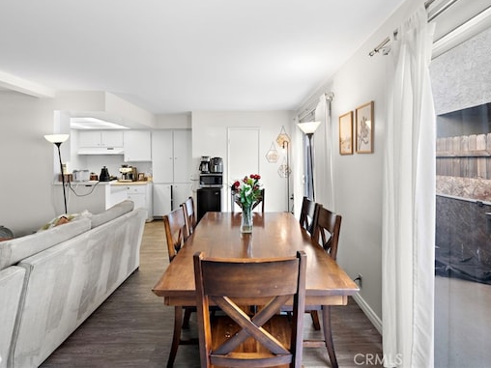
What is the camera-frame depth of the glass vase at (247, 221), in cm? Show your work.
Opposite edges: (246, 206), (246, 233)
Real size across the view ≈ 22.6 cm
Size in the image = 233 - 206 = 27 px
Focal length ≈ 290 px
Distance from the camera = focal length × real size / size in the image = 290 × 22.6 / 27 = 242.7 cm
